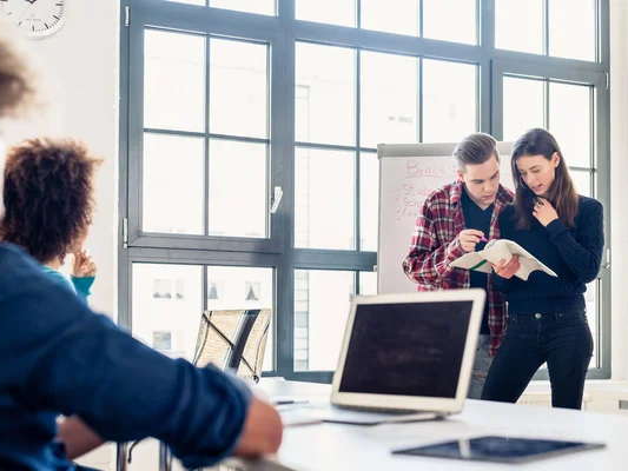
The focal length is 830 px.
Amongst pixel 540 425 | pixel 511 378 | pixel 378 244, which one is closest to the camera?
pixel 540 425

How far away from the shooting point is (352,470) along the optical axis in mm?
951

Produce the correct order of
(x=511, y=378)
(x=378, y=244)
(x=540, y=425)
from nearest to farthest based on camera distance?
(x=540, y=425), (x=511, y=378), (x=378, y=244)

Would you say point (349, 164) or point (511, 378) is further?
point (349, 164)

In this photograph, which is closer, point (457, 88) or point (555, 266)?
point (555, 266)

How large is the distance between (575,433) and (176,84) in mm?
3142

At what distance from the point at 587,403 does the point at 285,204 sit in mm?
1967

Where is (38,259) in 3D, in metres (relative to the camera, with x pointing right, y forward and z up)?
(-0.55, 1.64, -0.05)

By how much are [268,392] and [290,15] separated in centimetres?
269

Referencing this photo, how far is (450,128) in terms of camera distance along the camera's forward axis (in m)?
4.58

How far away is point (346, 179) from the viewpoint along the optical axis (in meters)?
4.32

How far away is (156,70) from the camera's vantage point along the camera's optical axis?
3957 millimetres

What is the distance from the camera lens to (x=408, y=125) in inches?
175

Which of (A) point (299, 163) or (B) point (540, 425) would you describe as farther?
(A) point (299, 163)

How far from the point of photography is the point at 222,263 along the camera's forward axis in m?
3.99

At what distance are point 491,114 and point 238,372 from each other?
8.52 feet

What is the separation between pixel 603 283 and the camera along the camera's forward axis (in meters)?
4.79

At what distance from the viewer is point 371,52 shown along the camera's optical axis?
14.4ft

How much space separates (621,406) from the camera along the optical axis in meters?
2.61

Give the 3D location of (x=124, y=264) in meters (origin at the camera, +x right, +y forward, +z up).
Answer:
(-0.87, 3.80, -0.13)

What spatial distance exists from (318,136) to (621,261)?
1.92m

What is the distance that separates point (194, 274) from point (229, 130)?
0.73 m

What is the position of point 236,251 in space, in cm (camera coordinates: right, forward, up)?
(-38, 402, -8)
